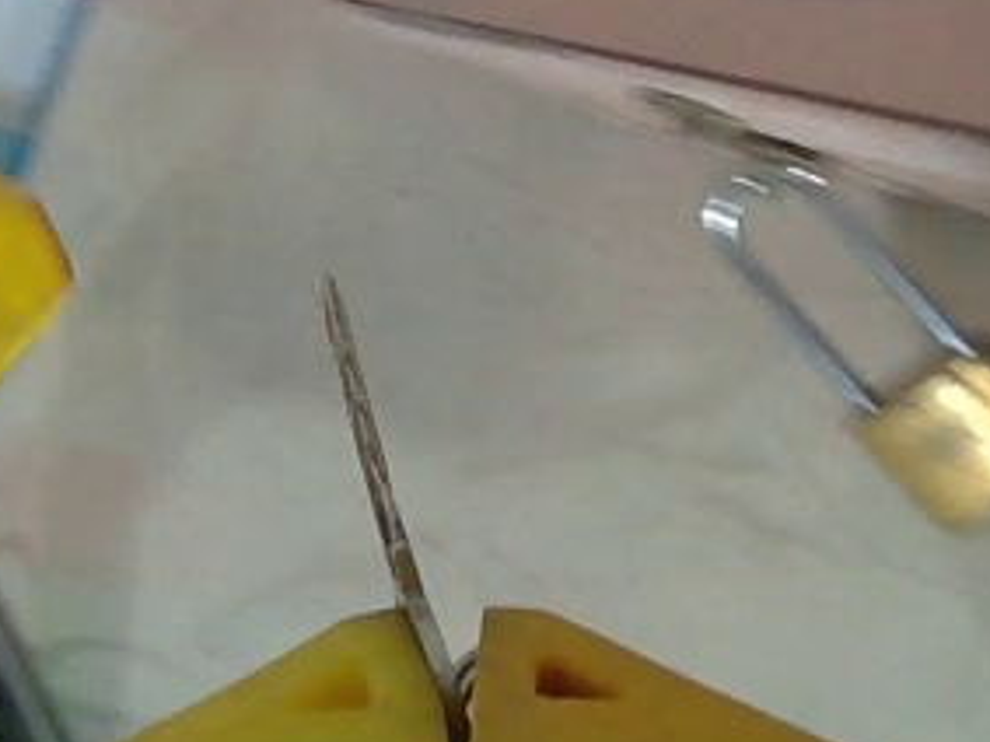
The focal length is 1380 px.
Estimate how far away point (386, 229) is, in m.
0.422
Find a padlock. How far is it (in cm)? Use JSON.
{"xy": [967, 439], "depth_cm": 23.1}
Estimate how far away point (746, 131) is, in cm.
22.4
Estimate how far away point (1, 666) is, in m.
0.552
